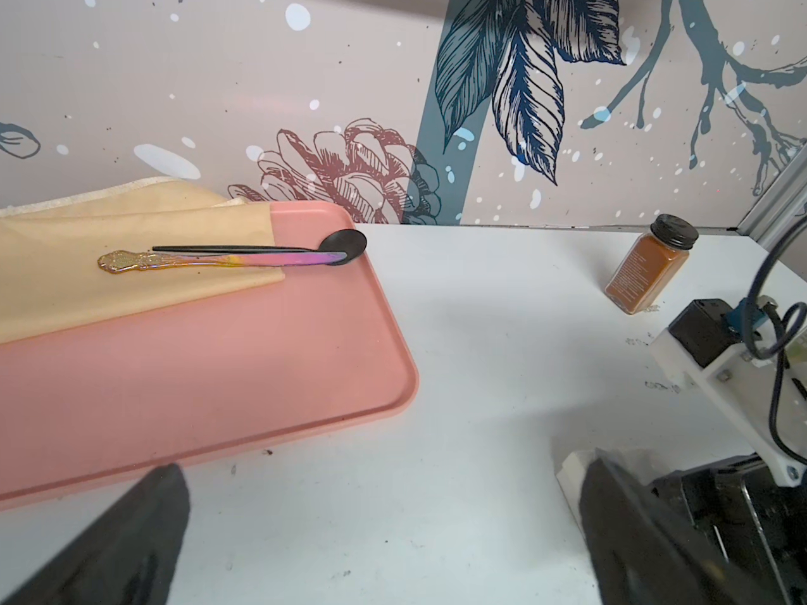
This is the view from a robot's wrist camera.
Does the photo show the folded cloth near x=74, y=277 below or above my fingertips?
Above.

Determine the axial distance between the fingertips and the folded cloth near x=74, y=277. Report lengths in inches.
9.8 inches.

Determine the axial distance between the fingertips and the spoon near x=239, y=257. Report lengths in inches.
12.1 inches.

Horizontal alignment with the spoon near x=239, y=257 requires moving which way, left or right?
Left.

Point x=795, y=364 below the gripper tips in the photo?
No.

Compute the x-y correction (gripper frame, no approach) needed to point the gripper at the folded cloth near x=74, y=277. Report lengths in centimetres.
26.3 centimetres to the left; 10.2 centimetres down.

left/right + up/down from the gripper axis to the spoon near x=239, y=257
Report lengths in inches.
5.6 inches to the left; 4.5 inches down.

